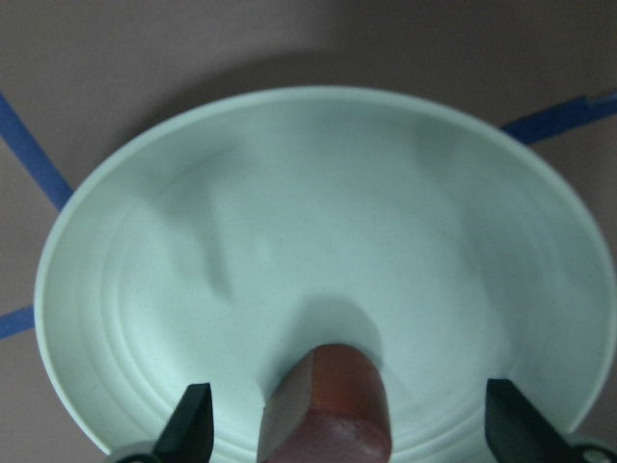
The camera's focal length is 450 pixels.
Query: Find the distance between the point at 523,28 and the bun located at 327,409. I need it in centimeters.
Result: roughly 15.1 cm
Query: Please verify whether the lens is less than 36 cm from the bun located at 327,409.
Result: yes
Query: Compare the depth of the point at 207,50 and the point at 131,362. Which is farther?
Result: The point at 131,362 lies farther out.
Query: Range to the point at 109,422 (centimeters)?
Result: The depth is 19.6 cm.
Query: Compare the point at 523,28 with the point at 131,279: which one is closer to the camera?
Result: The point at 523,28 is the nearer one.
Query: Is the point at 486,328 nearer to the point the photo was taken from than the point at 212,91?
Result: no
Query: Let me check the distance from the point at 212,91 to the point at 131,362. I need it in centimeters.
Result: That's roughly 12.5 cm.
